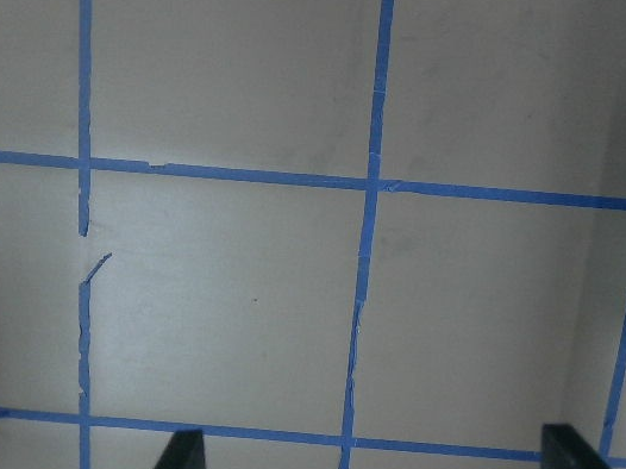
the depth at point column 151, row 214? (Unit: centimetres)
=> 48 cm
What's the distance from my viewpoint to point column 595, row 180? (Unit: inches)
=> 18 in
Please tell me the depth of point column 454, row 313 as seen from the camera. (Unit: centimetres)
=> 49 cm
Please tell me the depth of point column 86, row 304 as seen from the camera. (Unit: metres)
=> 0.50 m
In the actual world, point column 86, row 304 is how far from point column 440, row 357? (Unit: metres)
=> 0.32 m
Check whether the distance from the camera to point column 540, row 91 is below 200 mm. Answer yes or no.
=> no
